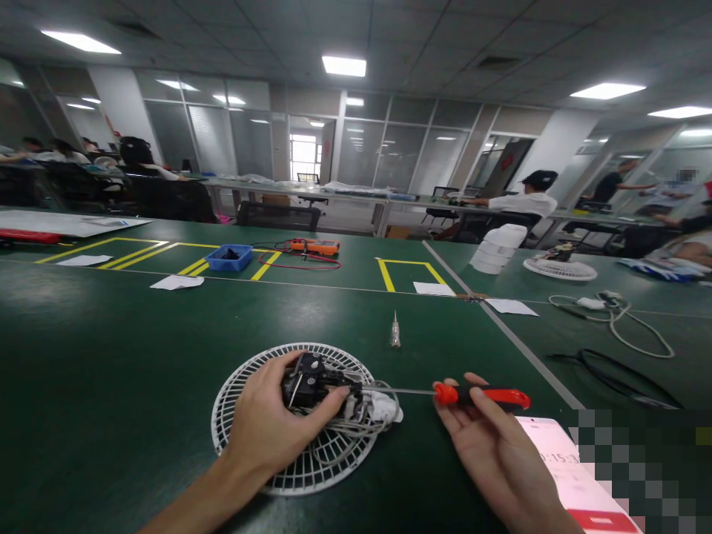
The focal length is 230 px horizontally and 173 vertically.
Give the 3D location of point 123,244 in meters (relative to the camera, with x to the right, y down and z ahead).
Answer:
(-0.903, -0.115, 0.857)

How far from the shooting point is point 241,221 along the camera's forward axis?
1199mm

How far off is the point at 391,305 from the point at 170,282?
560 mm

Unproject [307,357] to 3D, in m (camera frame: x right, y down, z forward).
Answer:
(-0.059, 0.145, 0.270)

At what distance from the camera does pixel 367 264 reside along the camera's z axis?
831mm

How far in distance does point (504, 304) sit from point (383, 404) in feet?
1.817

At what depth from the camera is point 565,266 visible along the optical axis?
0.923 meters

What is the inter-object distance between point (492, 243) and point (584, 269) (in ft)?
1.310

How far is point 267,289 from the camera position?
1.953 ft

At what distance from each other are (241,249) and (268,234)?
1.713 ft

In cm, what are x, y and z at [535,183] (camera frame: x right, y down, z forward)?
(175.7, -108.9, 249.6)

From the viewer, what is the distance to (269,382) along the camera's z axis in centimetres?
22.6

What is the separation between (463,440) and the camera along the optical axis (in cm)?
25.7

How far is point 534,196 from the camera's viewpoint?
2.481 metres

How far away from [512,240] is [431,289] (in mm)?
371

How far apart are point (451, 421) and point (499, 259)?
733 mm

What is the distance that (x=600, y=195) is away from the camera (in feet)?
16.412

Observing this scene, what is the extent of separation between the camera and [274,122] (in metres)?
4.967
